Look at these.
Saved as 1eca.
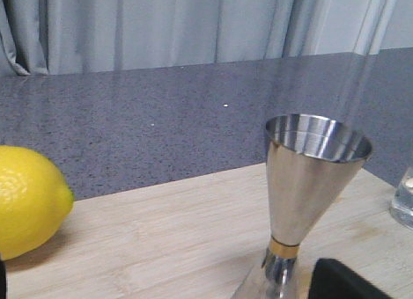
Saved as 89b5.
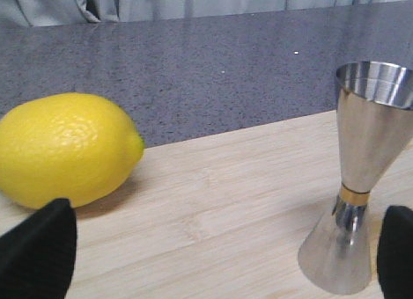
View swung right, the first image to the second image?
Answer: no
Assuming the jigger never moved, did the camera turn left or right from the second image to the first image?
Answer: right
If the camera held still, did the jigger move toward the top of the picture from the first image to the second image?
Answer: yes
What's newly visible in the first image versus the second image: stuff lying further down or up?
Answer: up
